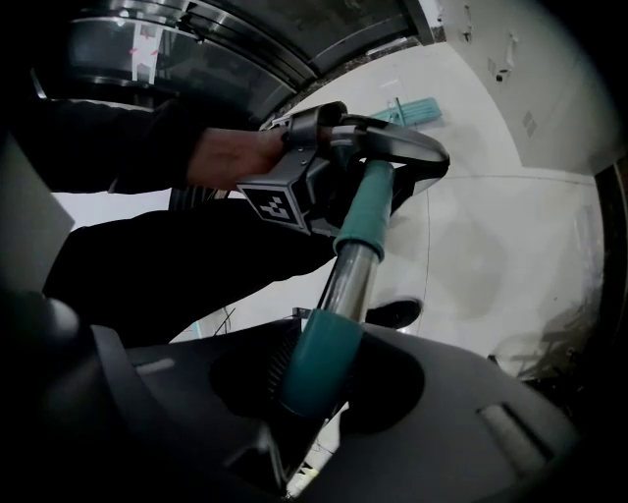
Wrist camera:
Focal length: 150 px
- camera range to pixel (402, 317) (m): 0.439
